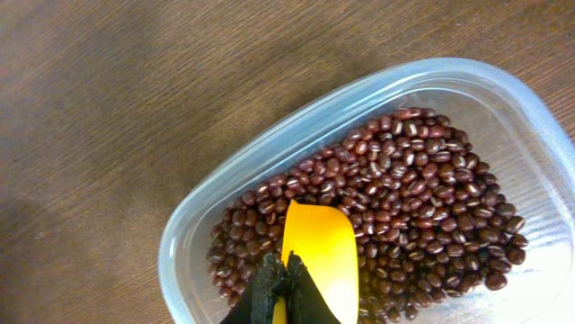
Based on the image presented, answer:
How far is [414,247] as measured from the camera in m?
0.143

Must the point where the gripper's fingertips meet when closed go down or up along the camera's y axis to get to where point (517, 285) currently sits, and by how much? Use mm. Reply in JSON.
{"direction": "down", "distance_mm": 36}

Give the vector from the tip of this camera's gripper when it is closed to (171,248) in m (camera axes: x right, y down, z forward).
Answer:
(-0.047, 0.001, 0.026)

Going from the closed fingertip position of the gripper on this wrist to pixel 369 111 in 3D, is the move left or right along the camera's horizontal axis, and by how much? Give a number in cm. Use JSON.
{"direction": "right", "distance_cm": 3.4}

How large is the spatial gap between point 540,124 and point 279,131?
89 mm

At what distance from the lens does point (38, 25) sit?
215mm

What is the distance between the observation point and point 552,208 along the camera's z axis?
161 mm

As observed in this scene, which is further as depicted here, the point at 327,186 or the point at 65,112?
the point at 65,112

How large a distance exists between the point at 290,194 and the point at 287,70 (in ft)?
0.277

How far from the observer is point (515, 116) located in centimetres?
10.0

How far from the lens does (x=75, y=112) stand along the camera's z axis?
8.33 inches

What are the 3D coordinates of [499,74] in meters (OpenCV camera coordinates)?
(0.072, -0.029, 0.097)

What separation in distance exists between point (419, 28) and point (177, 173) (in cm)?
17.7

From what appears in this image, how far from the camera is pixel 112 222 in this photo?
0.685 ft

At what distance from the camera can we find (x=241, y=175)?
11.8cm

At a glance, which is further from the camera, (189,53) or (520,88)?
(189,53)

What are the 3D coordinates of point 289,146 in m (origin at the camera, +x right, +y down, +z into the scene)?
(0.002, -0.006, 0.115)

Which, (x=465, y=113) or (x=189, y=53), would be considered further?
(x=189, y=53)

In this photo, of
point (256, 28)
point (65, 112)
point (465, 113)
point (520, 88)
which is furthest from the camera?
point (65, 112)

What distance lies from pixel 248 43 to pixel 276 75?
0.028m

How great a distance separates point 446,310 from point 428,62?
0.149 metres

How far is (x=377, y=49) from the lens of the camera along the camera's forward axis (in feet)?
0.572

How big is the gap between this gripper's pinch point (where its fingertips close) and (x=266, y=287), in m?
0.026

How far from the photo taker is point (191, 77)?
195 millimetres

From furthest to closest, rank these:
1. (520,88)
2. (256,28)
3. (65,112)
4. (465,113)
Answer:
(65,112), (256,28), (465,113), (520,88)

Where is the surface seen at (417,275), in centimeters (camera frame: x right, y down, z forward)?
(6.5, 5.6, 14.3)

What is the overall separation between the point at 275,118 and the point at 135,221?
124 millimetres
